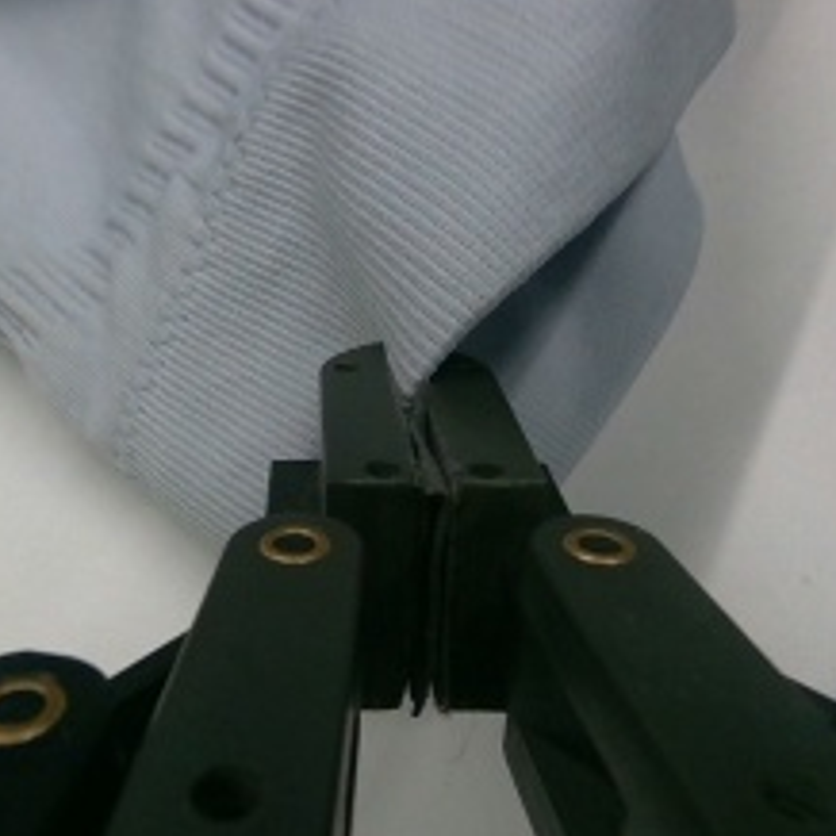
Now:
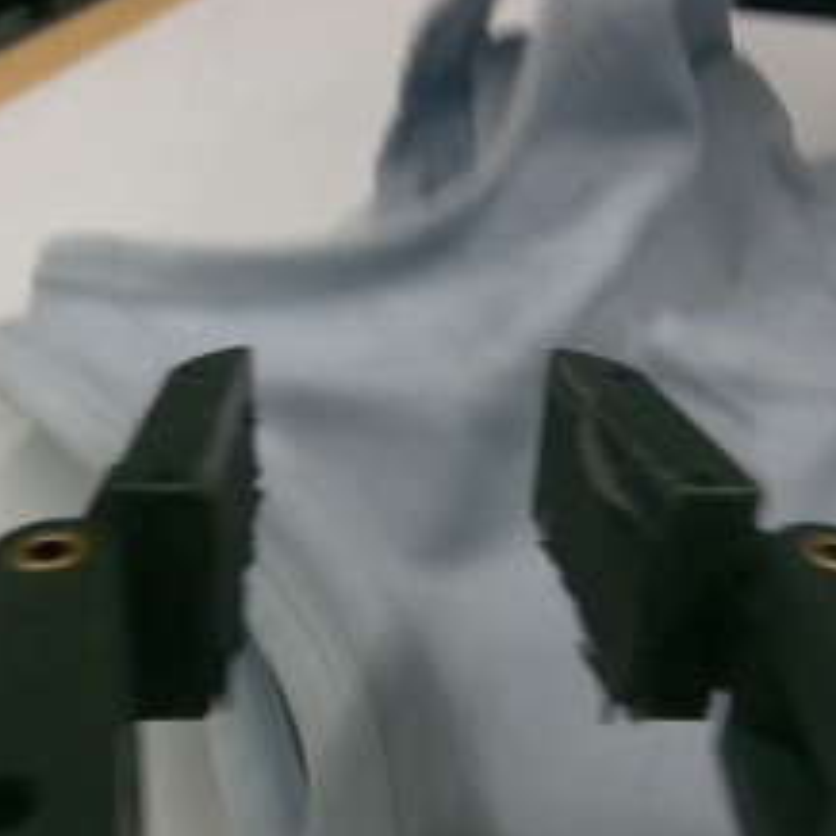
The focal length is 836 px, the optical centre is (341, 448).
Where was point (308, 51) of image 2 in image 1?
out of view
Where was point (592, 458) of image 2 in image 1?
on the gripper
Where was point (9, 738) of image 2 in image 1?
on the gripper
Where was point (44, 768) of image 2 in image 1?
on the gripper
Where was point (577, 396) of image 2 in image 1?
on the gripper
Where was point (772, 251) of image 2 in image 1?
out of view
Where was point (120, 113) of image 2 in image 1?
out of view
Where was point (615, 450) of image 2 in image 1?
on the gripper
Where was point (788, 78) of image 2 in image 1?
out of view
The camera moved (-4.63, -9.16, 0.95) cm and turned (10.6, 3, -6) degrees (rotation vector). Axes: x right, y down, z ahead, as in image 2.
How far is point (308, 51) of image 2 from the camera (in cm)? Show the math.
In image 1: out of view, so can't triangulate
Depth by eye ≈ 43.2 cm
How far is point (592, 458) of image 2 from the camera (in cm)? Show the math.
In image 1: it moves with the camera, so can't triangulate
Depth by eye ≈ 9.2 cm
